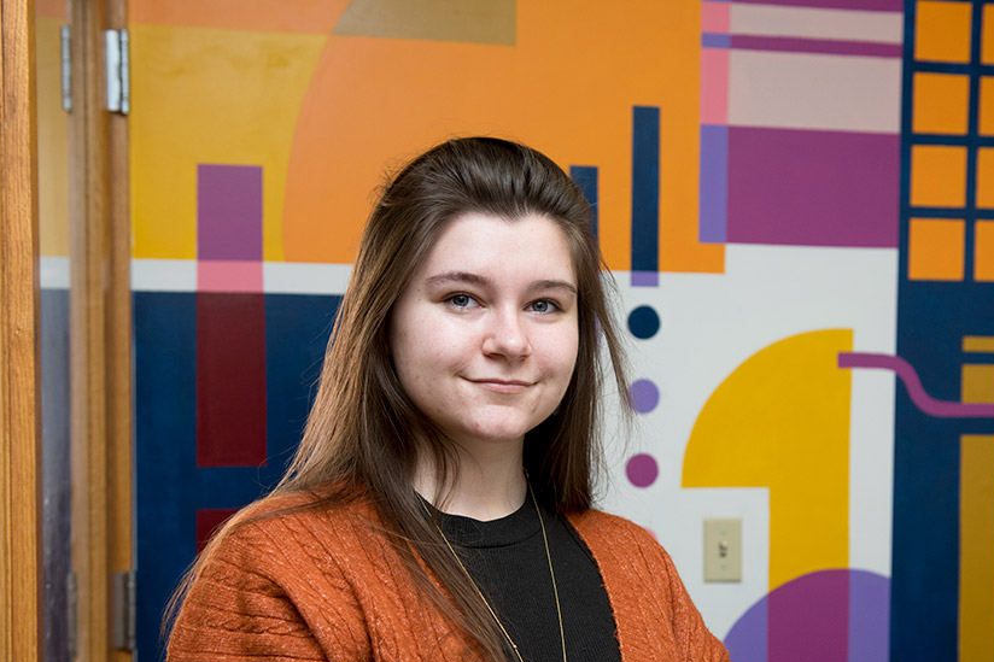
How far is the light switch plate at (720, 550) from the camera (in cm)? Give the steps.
Edge pixels: (722, 518), (722, 582)
Actual span ≈ 11.5 cm
Apparent span = 582 − 518 = 64 px
Focal length ≈ 980 px
Depth = focal length × actual span ÷ apparent span = 980 × 11.5 ÷ 64 = 176.1 cm
